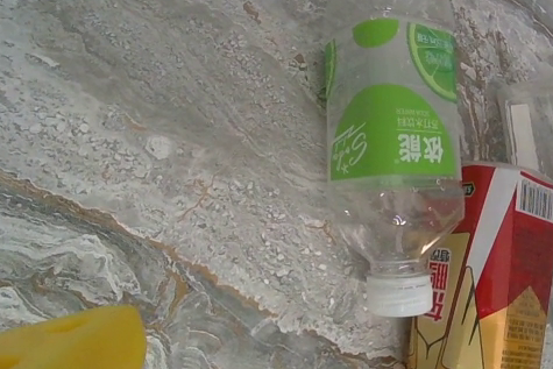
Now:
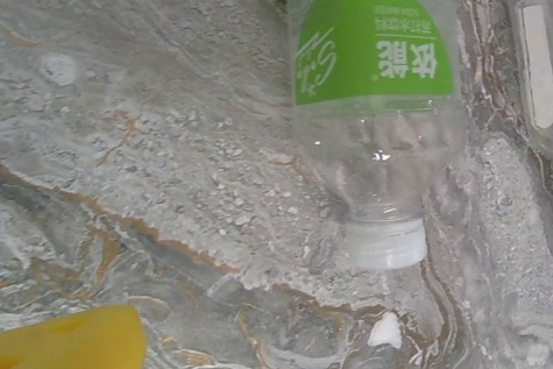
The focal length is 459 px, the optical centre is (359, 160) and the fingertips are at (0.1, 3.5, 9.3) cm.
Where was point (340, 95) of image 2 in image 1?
[368, 174]
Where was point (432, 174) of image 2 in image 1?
[438, 238]
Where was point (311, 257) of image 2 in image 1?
[335, 308]
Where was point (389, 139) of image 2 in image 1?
[405, 209]
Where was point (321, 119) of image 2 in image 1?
[349, 192]
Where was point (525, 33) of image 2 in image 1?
[512, 125]
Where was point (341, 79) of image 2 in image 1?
[370, 161]
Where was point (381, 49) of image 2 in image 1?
[401, 140]
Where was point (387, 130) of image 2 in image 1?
[403, 202]
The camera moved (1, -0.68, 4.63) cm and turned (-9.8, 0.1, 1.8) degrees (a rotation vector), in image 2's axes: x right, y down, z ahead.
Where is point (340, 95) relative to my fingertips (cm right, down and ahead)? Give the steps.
In image 1: (368, 174)
Lens distortion: small
With the camera's turn undone = (368, 174) rotated by (9.8, -0.1, -1.8) degrees = (366, 95)
Shift in x = 366 - 340 = 26 px
Pixels from centre = 366 - 359 = 7 px
Depth = (focal length * move right - pixels from centre * move ahead) / shift = (459 * 1 - 7 * 4.63) / 26 = (459 - 32.41) / 26 = 426.59 / 26 = 16.4 cm
Right of the camera = (x - centre x) * depth / focal length = (340 - 359) * 16.4 / 459 = -0.7 cm
Down from the camera = (y - centre y) * depth / focal length = (95 - 160) * 16.4 / 459 = -2.3 cm
Offset = (right, down, depth) - fingertips = (-0.7, -2.3, 16.4) - (0.1, 3.5, 9.3) = (-0.8, -5.8, 7.1) cm
If I closed now, would that point be between the fingertips? no
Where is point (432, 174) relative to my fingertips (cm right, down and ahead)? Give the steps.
In image 1: (438, 238)
Lens distortion: small, but there's too little parallax to triangulate reliably
Depth by eye: about 17.8 cm
Right of the camera = (x - centre x) * depth / focal length = (432 - 359) * 17.8 / 459 = 2.8 cm
Down from the camera = (y - centre y) * depth / focal length = (174 - 160) * 17.8 / 459 = 0.5 cm
Offset = (right, down, depth) - fingertips = (2.8, 0.5, 17.8) - (0.1, 3.5, 9.3) = (2.7, -3.0, 8.5) cm
If I closed now, would that point be between the fingertips? no
